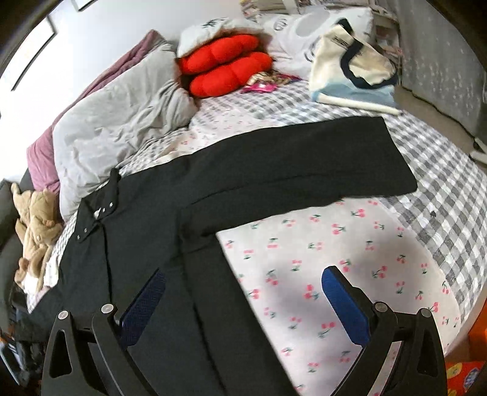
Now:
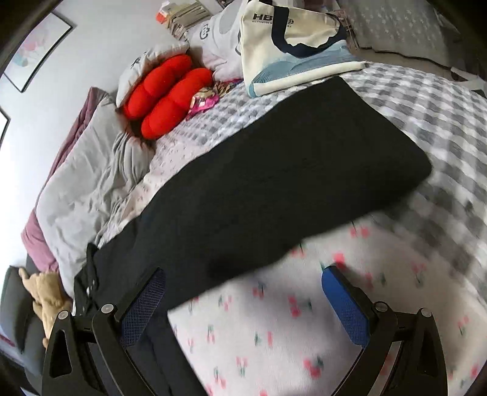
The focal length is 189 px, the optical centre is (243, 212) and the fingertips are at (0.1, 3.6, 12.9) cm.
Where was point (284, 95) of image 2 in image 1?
[338, 110]
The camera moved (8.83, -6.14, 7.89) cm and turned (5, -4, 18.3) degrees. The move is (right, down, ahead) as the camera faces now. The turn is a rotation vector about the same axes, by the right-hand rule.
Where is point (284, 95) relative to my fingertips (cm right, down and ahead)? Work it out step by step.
Match in image 1: (338, 110)
Lens distortion: too large to triangulate
Estimated depth ≈ 25.2 cm
Right of the camera ≈ 6.5 cm
Down from the camera ≈ -18.5 cm
Offset = (right, down, depth) - fingertips = (6.5, -18.5, 25.2) - (0.1, 3.6, 12.9) = (6.4, -22.1, 12.3) cm
If I closed now, would that point be between the fingertips? no
